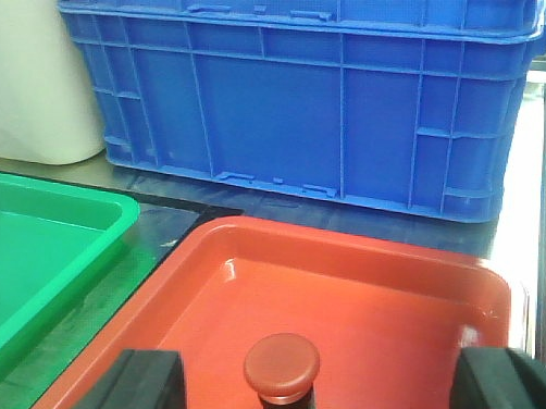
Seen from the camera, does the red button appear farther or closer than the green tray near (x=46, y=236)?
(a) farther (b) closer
b
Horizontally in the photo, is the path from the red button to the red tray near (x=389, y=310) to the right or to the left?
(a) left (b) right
b
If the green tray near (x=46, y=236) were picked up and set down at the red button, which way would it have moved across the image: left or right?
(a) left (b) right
b
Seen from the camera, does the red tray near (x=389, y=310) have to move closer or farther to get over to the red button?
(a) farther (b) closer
b
